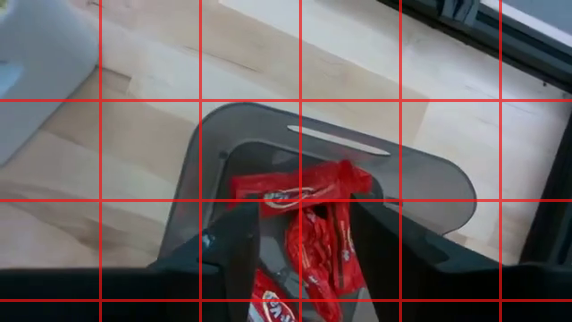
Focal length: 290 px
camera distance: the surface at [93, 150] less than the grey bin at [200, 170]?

no

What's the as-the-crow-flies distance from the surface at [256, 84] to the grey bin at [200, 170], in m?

0.094 m

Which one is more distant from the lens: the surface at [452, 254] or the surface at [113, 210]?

the surface at [113, 210]

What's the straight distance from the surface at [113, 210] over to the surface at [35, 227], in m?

0.052 m

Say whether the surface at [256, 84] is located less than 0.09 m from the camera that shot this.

no

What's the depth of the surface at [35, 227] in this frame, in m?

0.196 m

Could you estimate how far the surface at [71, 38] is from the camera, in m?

0.163 m

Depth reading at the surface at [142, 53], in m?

0.204 m

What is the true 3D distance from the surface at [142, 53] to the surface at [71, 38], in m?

0.046 m

